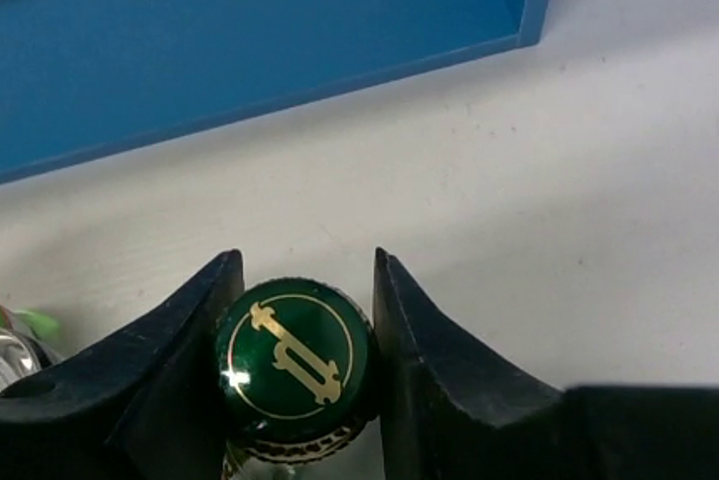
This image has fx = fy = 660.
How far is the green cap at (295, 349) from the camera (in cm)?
10.5
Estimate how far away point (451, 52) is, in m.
0.326
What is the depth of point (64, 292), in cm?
31.0
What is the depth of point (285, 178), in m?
0.319
